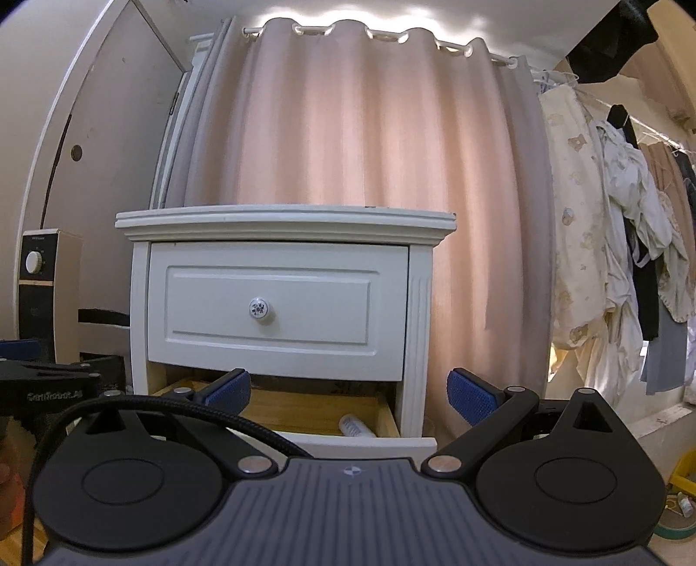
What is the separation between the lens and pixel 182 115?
0.993 meters

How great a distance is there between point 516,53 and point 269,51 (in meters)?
1.077

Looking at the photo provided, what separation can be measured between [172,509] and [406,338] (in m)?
0.430

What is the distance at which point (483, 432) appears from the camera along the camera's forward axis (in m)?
0.067

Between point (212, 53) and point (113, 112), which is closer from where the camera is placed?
point (113, 112)

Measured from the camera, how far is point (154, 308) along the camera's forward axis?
17.82 inches

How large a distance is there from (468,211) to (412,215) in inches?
26.28

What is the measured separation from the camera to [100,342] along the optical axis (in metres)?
0.553

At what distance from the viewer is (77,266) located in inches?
17.91

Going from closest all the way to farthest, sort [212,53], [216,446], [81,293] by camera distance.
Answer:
1. [216,446]
2. [81,293]
3. [212,53]

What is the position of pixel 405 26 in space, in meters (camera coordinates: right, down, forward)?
(0.237, -1.106, 0.972)

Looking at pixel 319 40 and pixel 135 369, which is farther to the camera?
pixel 319 40

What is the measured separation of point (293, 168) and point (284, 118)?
19.6 centimetres

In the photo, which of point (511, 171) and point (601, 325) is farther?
point (511, 171)

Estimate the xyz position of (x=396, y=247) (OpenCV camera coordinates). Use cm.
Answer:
(6.9, -6.9, 45.5)

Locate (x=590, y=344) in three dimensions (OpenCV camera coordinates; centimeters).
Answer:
(87.7, 17.7, 91.5)

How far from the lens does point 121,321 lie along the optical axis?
0.556m

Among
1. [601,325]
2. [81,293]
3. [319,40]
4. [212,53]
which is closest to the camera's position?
[81,293]

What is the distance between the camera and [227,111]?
0.968 meters

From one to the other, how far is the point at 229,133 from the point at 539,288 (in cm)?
117.0

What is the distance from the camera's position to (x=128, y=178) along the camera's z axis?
32.61 inches

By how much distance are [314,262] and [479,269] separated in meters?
0.722

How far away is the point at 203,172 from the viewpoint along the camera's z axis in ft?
3.031
